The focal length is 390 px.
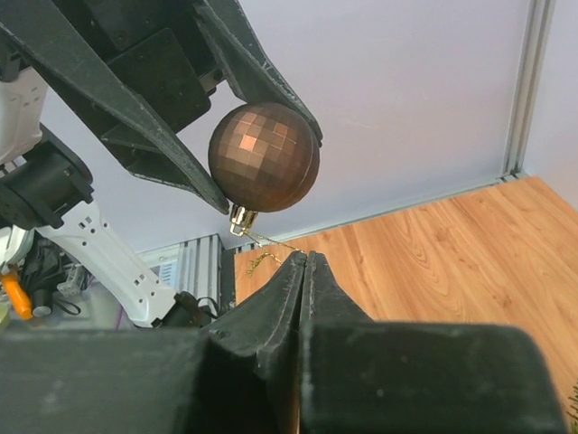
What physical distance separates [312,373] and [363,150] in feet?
2.740

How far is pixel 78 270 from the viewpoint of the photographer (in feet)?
2.939

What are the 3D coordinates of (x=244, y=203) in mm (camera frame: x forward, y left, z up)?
(165, 18, 6)

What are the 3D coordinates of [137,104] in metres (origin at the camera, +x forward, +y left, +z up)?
(0.164, 0.062, 0.046)

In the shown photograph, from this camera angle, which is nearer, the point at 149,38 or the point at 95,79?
the point at 95,79

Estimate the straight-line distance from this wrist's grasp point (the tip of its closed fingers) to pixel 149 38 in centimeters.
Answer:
13.6

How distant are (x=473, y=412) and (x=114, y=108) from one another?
0.554 ft

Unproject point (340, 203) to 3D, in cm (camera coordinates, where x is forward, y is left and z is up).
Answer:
(91.8, -12.5, 3.1)

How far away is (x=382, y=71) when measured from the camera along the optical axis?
73.2 cm

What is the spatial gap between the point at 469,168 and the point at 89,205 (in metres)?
0.794

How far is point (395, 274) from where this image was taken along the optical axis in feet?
2.377

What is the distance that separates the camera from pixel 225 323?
3.28 inches

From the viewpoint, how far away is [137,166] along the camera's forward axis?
212 millimetres

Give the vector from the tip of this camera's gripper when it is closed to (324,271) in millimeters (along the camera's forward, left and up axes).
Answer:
(-30, -5, 0)

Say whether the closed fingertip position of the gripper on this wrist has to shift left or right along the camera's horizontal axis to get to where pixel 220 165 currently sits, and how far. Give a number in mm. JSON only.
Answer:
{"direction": "left", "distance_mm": 33}

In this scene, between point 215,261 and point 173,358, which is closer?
point 173,358

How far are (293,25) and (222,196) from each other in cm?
59.3

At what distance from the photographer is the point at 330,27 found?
673 millimetres

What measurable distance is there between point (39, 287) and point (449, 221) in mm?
880

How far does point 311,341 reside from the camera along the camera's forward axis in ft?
0.111

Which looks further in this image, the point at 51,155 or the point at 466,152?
the point at 466,152

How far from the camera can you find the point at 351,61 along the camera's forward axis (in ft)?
2.339

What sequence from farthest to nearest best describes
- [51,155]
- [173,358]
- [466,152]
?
[466,152], [51,155], [173,358]

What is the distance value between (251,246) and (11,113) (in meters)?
0.600

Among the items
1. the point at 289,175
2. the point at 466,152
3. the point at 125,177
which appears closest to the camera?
the point at 289,175

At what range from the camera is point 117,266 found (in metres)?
0.529

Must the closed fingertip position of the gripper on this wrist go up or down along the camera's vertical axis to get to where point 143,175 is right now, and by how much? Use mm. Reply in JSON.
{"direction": "up", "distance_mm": 38}
